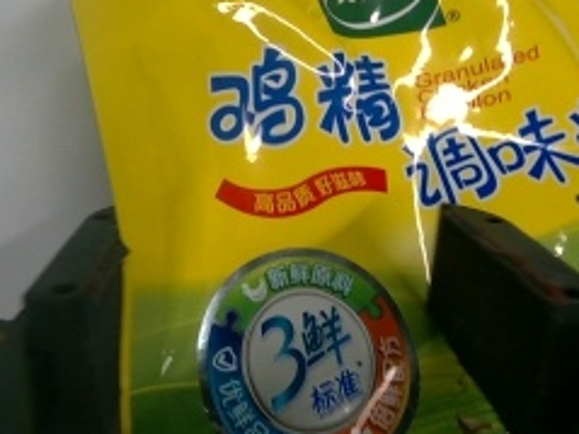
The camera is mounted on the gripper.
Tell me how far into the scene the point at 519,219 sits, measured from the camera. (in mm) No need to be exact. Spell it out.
One hundred sixteen millimetres.

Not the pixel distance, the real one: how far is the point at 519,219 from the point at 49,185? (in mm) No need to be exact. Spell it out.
Ninety-nine millimetres.

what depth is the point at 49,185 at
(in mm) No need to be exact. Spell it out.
One hundred three millimetres.

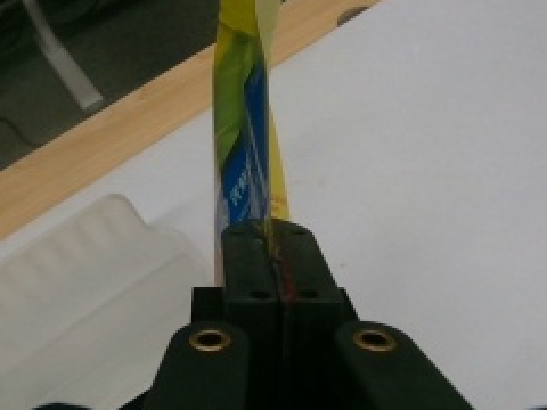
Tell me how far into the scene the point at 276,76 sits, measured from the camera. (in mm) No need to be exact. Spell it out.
Four hundred thirty-nine millimetres.

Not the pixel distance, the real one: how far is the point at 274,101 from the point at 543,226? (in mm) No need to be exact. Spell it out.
Two hundred fifteen millimetres.

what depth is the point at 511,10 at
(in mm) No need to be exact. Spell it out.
Four hundred sixty millimetres.

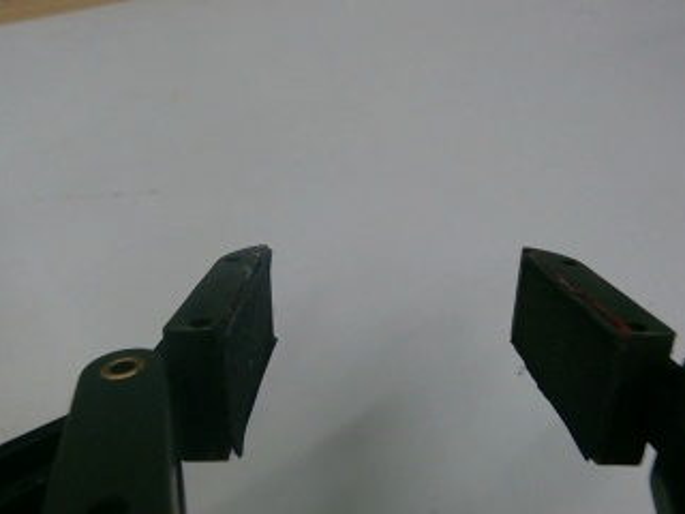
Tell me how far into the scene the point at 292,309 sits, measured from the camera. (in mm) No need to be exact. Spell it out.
One hundred fifty-nine millimetres.

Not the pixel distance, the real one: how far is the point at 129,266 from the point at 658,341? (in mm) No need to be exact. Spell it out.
One hundred fifty-eight millimetres.

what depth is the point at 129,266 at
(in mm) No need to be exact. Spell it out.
One hundred sixty-seven millimetres.

